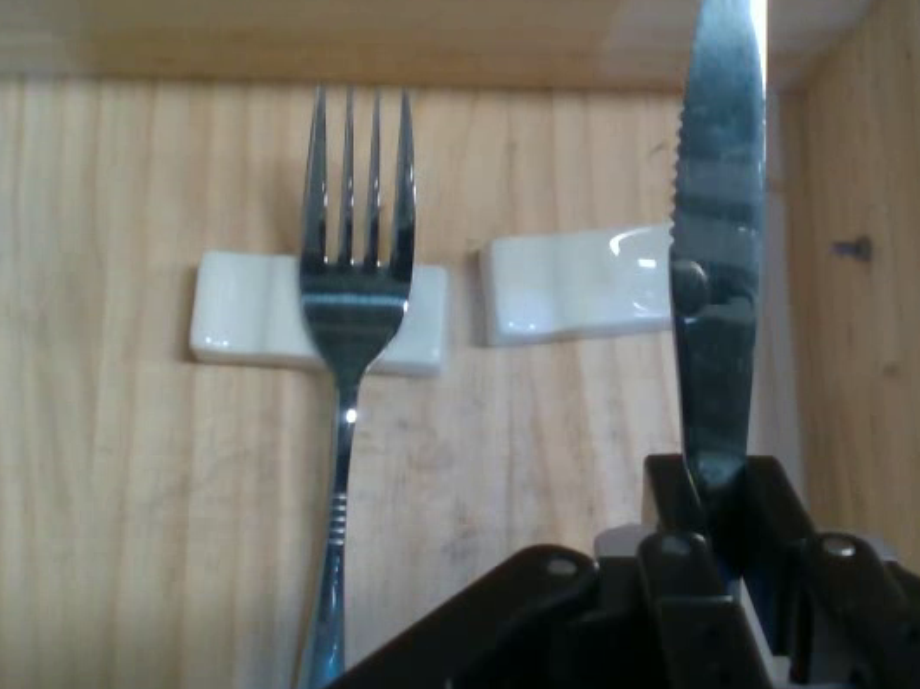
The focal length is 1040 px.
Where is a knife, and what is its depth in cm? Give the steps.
Pixel: (723, 276)
Opposite edges: (672, 227), (762, 231)
Span in the image = sqrt((762 - 672)^2 + (231 - 227)^2) = 90 px
Physical span: about 1.4 cm
Distance = focal length * physical span / span in the image = 1040 * 1.4 / 90 = 16.2 cm
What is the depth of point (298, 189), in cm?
33.0
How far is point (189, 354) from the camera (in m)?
0.32
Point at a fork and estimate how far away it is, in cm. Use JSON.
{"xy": [354, 328], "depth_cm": 30.3}
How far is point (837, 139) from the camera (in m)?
0.32
